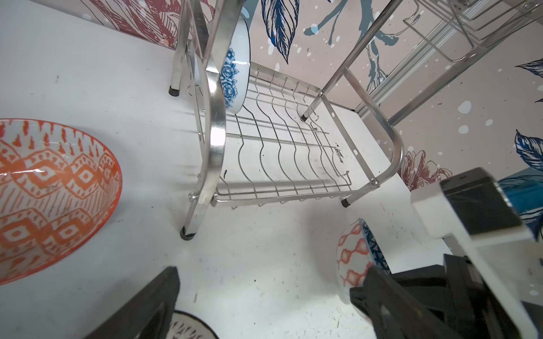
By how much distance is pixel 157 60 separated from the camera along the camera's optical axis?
35.2 centimetres

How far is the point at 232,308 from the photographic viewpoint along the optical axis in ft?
0.665

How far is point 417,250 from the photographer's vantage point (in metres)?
0.446

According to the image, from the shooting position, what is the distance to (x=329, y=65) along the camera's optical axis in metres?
0.616

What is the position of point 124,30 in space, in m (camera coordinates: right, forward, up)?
(-0.289, 0.377, 0.250)

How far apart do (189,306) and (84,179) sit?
0.152 meters

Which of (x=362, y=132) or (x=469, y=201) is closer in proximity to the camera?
(x=469, y=201)

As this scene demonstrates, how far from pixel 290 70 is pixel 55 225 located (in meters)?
0.580

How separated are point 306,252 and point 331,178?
0.615 feet

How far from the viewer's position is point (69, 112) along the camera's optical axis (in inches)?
8.90

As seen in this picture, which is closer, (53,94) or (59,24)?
(53,94)

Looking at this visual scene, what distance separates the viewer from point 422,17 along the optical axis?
1.884 feet

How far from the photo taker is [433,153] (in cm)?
62.7

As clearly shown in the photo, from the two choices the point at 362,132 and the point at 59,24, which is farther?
the point at 362,132

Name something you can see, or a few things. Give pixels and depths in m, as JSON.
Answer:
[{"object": "blue-floral bowl", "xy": [235, 67], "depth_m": 0.222}, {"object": "red-white bowl", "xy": [53, 193], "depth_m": 0.171}]

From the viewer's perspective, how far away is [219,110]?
0.134 meters

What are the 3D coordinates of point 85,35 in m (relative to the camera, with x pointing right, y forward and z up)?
(-0.291, 0.300, 0.191)

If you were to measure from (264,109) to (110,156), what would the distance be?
1.062ft
